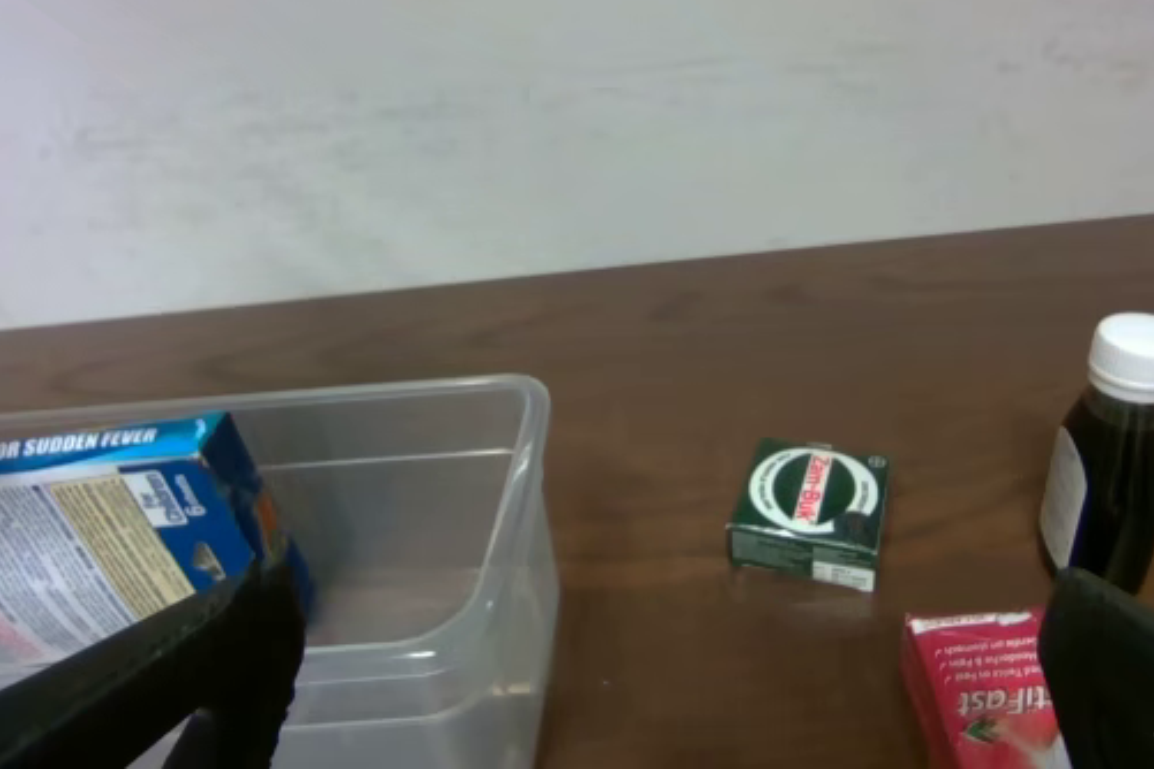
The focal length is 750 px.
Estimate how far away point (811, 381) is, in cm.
44.1
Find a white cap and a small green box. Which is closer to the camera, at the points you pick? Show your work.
White cap: pixel (1141, 358), depth ≈ 24.7 cm
Small green box: pixel (811, 503), depth ≈ 32.1 cm
Depths: 24.7 < 32.1
Closer to the camera: white cap
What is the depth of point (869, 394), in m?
0.424
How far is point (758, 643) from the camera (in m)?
0.289
